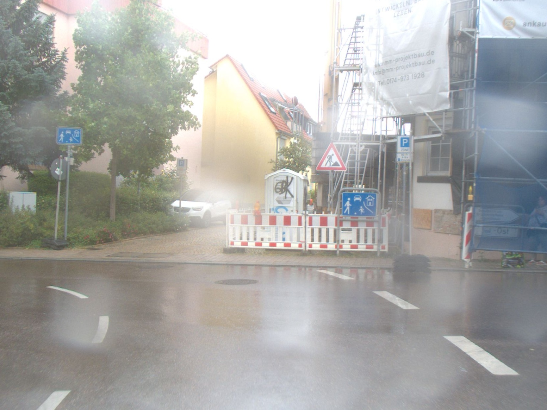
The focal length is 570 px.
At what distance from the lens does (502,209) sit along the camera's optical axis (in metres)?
13.6

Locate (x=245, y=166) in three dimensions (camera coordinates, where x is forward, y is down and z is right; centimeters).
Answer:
(4130, -266, -205)

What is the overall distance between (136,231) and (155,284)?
31.7 ft

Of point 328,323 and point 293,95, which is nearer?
point 328,323

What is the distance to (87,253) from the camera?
15.4 meters

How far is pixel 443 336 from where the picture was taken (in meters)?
14.5

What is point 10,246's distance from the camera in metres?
16.4

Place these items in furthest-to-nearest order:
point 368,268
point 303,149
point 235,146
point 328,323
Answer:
point 235,146
point 303,149
point 368,268
point 328,323

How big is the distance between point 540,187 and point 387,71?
4.98 meters

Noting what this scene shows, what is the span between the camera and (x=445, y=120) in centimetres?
1372

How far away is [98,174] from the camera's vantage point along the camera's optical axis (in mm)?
25935

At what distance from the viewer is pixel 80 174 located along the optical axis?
25.1 meters

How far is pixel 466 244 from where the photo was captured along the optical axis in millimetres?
12409

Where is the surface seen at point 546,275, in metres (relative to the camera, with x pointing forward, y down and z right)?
(13.00, 1.56, 6.33)

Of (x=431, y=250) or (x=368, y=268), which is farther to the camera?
(x=431, y=250)

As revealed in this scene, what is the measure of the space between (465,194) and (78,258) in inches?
387

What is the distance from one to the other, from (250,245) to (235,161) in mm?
26406

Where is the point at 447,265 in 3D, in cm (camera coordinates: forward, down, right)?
(1284, 132, 396)

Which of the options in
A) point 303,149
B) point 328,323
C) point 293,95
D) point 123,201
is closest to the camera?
point 328,323

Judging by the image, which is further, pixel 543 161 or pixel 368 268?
pixel 543 161

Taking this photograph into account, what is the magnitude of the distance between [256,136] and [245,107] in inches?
84.2

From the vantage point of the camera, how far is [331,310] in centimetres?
800

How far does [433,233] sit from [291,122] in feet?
100
